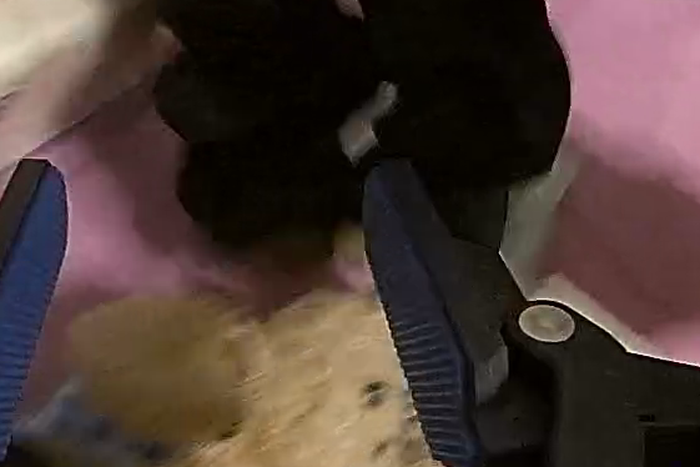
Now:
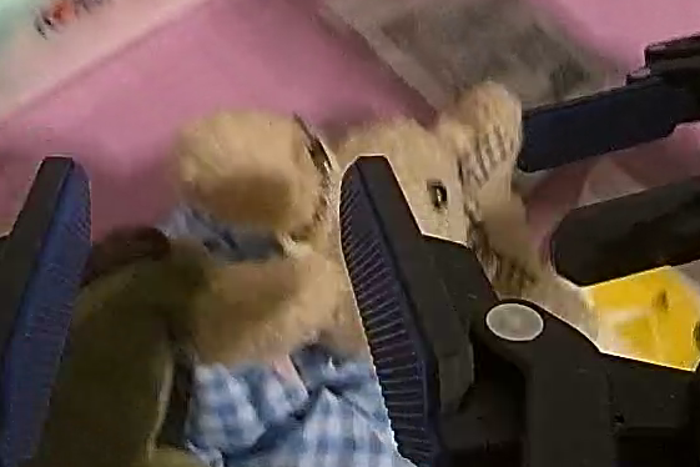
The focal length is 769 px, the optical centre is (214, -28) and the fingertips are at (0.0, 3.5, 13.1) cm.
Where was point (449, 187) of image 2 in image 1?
[388, 380]
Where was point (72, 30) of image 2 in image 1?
out of view
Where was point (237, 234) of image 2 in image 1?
[134, 442]
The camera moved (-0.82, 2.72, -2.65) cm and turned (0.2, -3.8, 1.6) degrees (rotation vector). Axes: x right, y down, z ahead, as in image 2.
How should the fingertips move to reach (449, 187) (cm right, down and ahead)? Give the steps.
In image 1: (388, 380)
Lens distortion: too large to triangulate
Estimated depth ≈ 16.3 cm
Right of the camera ≈ 5.3 cm
Down from the camera ≈ 4.9 cm
From the fingertips = (right, down, depth) − fingertips = (5.3, 4.9, 16.3) − (0.0, 3.5, 13.1) = (5.3, 1.4, 3.2) cm
Between the fingers? no
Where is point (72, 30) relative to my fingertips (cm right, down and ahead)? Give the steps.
In image 1: out of view, so can't triangulate
Estimated depth ≈ 19.4 cm
Right of the camera = (x − centre x) × depth / focal length = (72 − 214) × 19.4 / 769 = -3.6 cm
Down from the camera = (y − centre y) × depth / focal length = (30 − (-28)) × 19.4 / 769 = 1.5 cm
From the fingertips = (right, down, depth) − fingertips = (-3.6, 1.5, 19.4) − (0.0, 3.5, 13.1) = (-3.6, -2.0, 6.3) cm
Between the fingers? no
